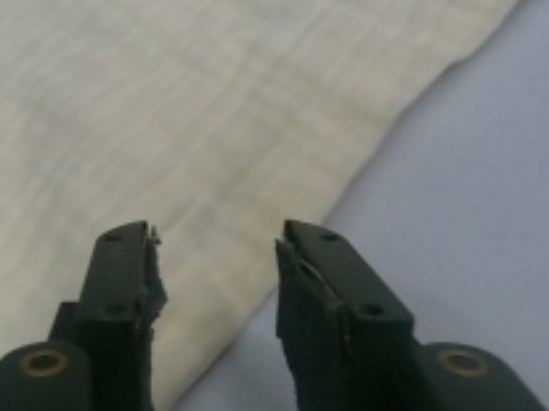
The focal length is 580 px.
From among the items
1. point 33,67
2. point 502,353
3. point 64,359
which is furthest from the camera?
point 33,67

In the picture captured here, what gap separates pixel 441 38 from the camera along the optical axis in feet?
0.625

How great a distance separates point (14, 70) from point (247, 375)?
0.119 m

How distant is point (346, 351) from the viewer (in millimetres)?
75

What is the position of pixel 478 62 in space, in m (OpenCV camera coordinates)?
(0.058, -0.042, 0.185)

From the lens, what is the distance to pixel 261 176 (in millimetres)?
160

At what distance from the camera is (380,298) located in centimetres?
8.0

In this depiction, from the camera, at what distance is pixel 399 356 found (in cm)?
7.5

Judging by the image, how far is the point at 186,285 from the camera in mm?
142

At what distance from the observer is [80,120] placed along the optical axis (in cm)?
16.5

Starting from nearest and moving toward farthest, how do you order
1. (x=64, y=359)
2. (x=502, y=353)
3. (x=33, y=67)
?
1. (x=64, y=359)
2. (x=502, y=353)
3. (x=33, y=67)

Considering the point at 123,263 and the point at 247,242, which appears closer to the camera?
the point at 123,263

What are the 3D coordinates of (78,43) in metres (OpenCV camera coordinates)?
(-0.064, -0.053, 0.182)

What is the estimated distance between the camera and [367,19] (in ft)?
0.636

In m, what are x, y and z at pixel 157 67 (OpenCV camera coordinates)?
(-0.037, -0.043, 0.178)

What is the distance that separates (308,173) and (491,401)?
0.331 ft

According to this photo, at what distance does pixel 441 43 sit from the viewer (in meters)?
0.189

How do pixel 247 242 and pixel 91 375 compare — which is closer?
pixel 91 375

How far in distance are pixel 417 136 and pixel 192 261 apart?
2.81 inches

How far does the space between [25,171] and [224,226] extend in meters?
0.060

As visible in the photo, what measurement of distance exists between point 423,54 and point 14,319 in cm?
14.1

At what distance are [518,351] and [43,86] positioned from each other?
14.6 cm

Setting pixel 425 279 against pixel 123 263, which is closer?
pixel 123 263
